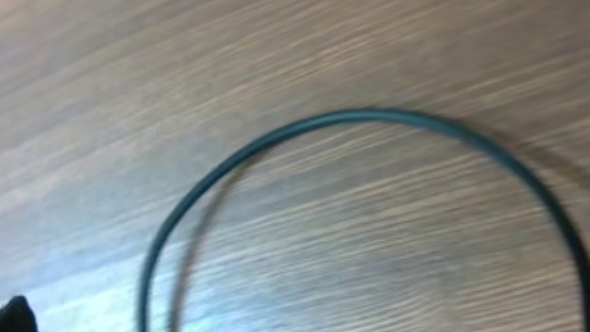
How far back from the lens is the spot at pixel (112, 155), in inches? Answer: 13.2 in
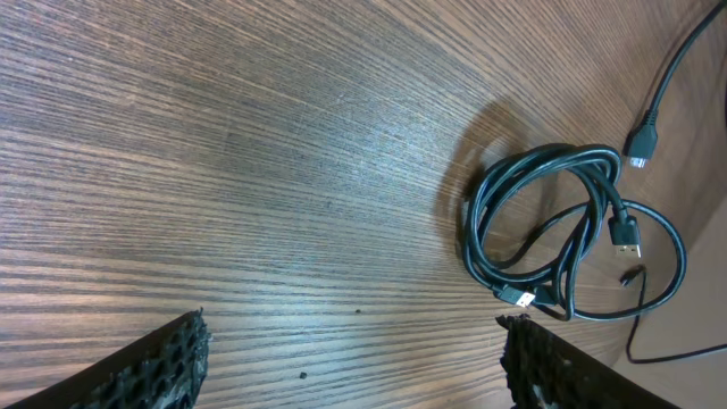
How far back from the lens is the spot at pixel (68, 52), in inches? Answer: 3.9 in
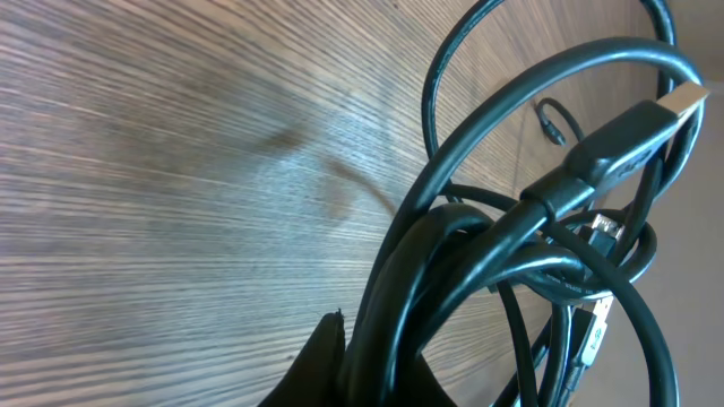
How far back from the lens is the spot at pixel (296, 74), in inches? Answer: 6.1 in
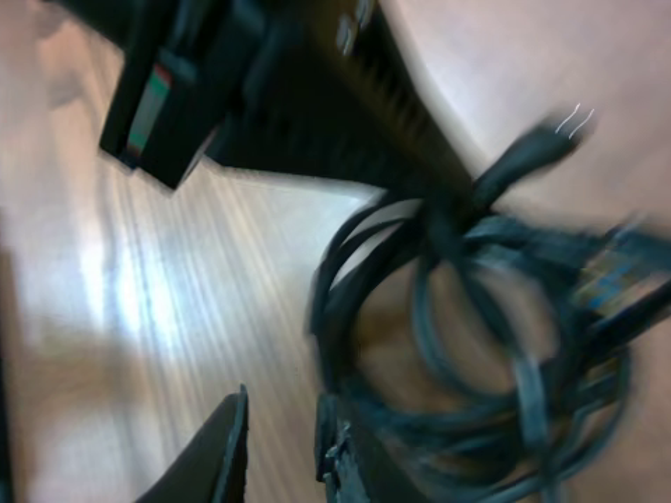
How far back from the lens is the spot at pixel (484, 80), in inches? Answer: 11.9 in
